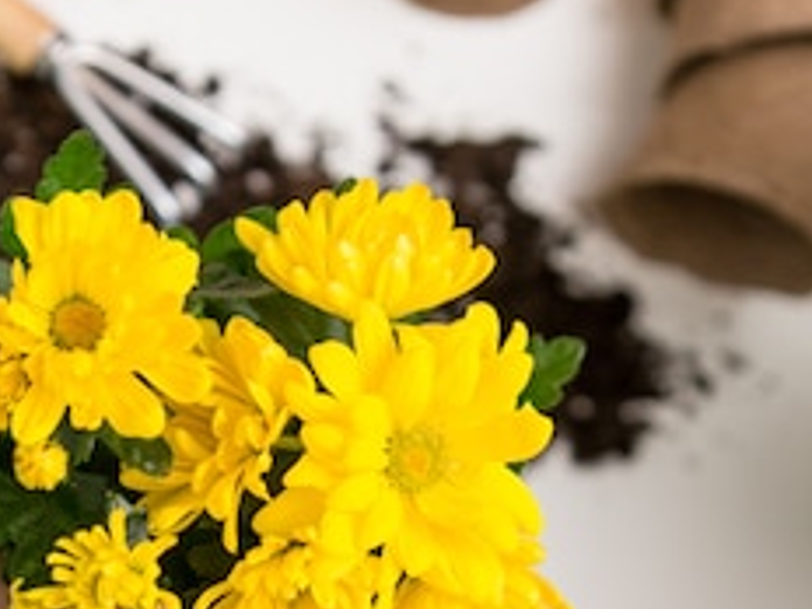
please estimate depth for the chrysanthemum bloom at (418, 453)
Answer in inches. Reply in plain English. About 32.3 inches from the camera.
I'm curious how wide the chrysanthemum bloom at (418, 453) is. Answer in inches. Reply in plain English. Maybe 2.7 inches.
